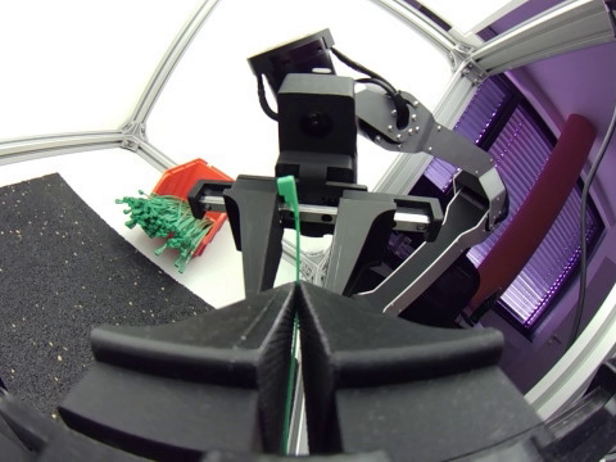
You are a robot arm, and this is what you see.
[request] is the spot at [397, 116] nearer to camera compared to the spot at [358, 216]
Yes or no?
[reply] No
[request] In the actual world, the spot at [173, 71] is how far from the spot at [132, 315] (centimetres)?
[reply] Roughly 70.5 cm
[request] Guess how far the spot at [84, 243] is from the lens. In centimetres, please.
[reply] Roughly 35.5 cm
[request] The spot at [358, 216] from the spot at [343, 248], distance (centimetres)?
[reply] Roughly 2.0 cm
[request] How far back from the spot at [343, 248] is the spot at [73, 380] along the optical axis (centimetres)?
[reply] Roughly 6.2 cm
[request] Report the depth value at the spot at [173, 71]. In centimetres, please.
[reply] Roughly 69.5 cm
